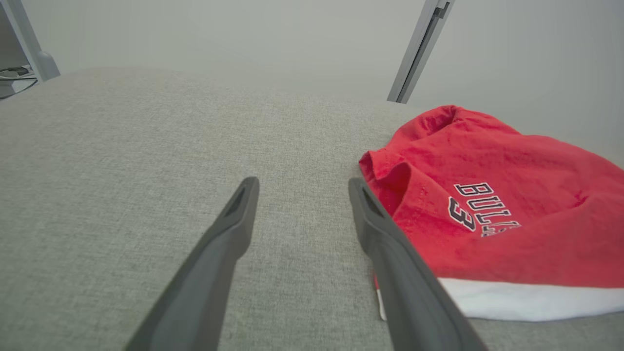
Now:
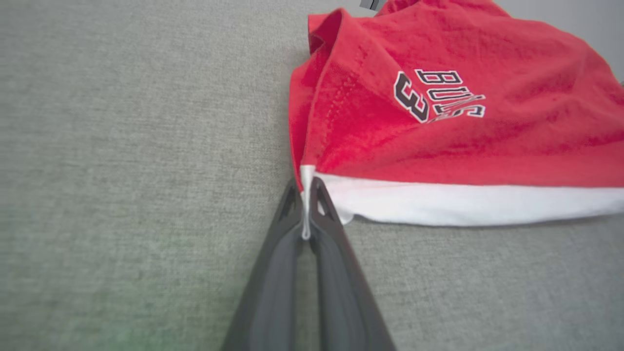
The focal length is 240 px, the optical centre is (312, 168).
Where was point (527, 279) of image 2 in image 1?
out of view
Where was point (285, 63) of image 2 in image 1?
[326, 170]
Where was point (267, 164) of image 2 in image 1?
[312, 256]
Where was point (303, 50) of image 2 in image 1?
[341, 159]
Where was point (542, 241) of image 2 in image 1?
[547, 334]
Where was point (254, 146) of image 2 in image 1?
[303, 242]
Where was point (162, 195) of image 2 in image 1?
[244, 279]
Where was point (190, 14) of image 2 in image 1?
[259, 132]
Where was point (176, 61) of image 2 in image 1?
[251, 173]
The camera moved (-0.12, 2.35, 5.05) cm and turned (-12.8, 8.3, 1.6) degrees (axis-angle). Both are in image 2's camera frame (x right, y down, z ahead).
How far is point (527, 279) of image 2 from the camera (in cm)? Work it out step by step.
Match in image 1: out of view, so can't triangulate
Estimated depth ≈ 11.0 cm
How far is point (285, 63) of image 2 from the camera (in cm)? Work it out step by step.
Match in image 1: (326, 170)
Lens distortion: small
Corrected for the turn = (326, 170) rotated by (12.8, -8.3, -1.6) degrees = (290, 116)
Shift in y = 116 - 63 = 53 px
Pixels from centre = 116 - 168 = -52 px
Depth = (focal length · move down - pixels from centre · move ahead) / shift = (240 · 2.35 - (-52) · 5.05) / 53 = (564 - (-262.6)) / 53 = 826.6 / 53 = 15.6 cm
